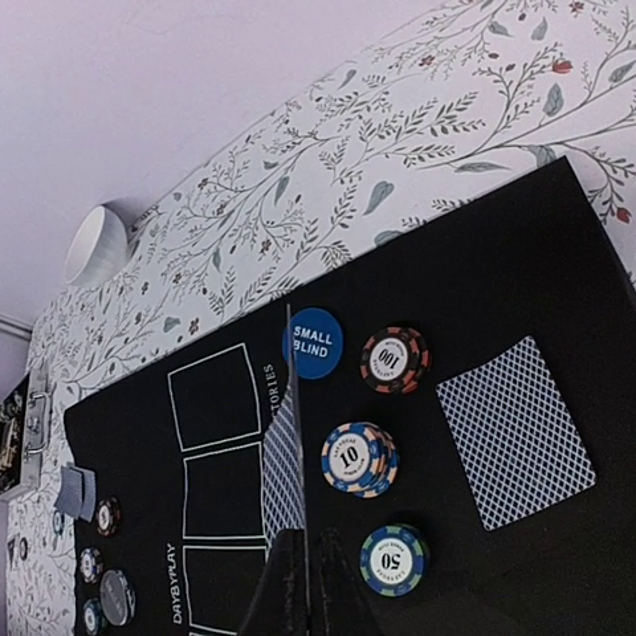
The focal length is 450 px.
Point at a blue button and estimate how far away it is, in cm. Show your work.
Location: (317, 331)
Edge pixels: (313, 307), (323, 376)
Size in the image = √((323 − 313)² + (376 − 307)²) = 70 px
True size ≈ 4.8 cm
Depth = focal length × true size / size in the image = 450 × 4.8 / 70 = 30.9 cm
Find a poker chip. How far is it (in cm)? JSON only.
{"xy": [394, 555], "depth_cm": 21.4}
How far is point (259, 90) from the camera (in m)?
0.45
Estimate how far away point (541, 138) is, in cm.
25.0
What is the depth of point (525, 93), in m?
0.27
